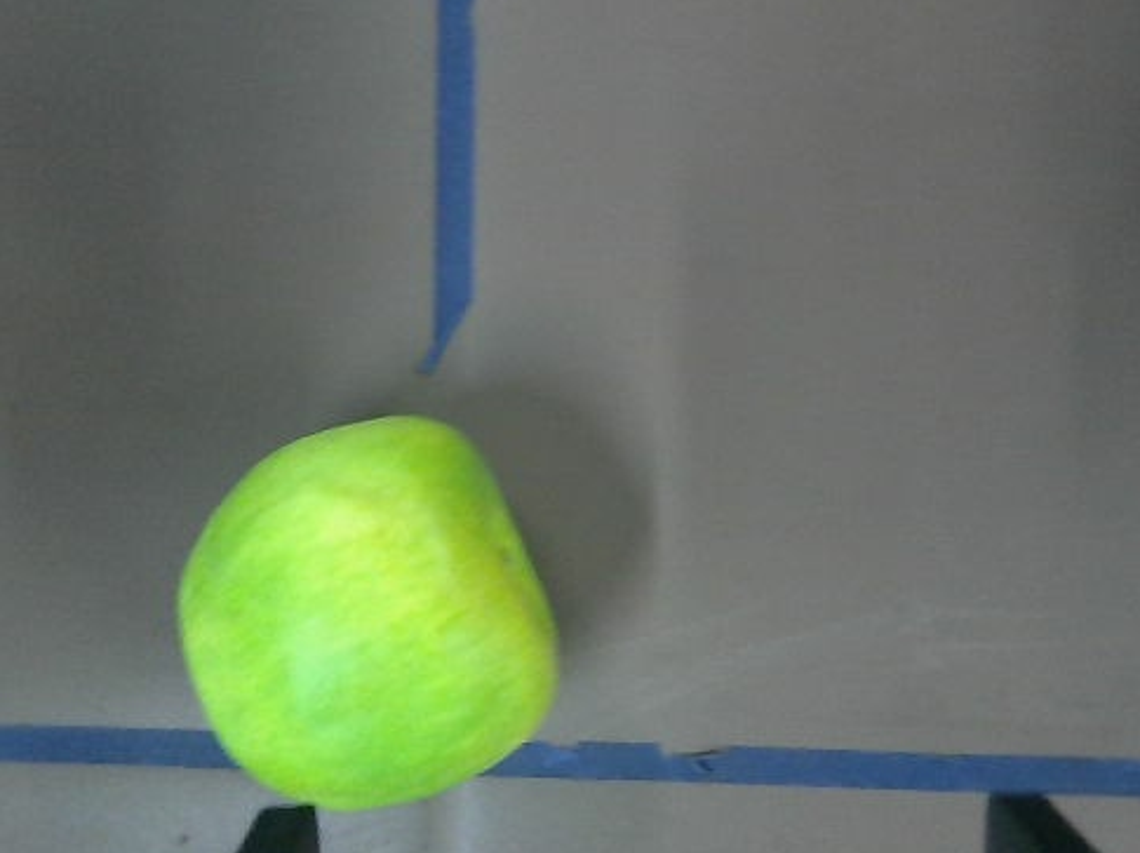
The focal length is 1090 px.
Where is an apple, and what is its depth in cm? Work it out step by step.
Position in the image: (367, 628)
Edge pixels: (198, 690), (523, 549)
Span in pixels = √((523 - 198)² + (690 - 549)²) = 354 px
True span ≈ 7.8 cm
Depth = focal length × true span / span in pixels = 1090 × 7.8 / 354 = 24.0 cm
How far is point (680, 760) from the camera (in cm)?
27.9
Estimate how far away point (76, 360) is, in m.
0.281
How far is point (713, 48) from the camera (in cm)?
27.1
